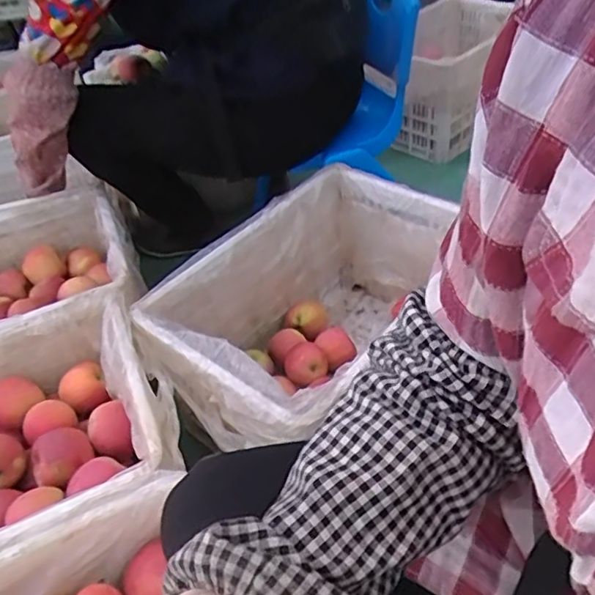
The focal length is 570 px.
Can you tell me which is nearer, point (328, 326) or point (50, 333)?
point (50, 333)

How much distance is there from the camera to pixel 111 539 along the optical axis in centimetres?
61.4

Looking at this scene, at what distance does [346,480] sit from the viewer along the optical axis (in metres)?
0.324

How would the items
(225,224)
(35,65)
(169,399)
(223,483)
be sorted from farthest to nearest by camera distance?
(225,224)
(35,65)
(169,399)
(223,483)

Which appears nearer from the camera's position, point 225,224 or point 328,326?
point 328,326

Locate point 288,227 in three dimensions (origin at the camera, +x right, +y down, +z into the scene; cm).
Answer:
(-1.6, -12.4, 101.1)

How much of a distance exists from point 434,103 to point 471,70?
13.9cm

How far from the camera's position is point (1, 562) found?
22.19 inches

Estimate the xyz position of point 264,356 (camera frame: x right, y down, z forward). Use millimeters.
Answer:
(-58, 104, 1006)

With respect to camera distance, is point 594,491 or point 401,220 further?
point 401,220

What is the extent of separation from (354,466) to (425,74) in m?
1.393

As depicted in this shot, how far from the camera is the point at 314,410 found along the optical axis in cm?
66.2

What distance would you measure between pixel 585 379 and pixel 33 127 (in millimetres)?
997

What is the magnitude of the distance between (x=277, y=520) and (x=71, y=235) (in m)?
0.954

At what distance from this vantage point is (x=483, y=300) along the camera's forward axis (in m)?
0.318

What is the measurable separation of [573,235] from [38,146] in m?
1.002

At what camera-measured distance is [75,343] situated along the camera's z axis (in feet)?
2.831

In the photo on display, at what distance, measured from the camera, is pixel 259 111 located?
108.5 centimetres

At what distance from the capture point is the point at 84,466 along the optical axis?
28.73 inches

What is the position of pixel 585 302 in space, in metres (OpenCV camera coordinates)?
(0.092, 0.002, 0.181)

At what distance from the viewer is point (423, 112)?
1.572 meters

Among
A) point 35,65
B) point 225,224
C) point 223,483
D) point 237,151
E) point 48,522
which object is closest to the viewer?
point 223,483

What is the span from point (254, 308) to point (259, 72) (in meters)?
0.429
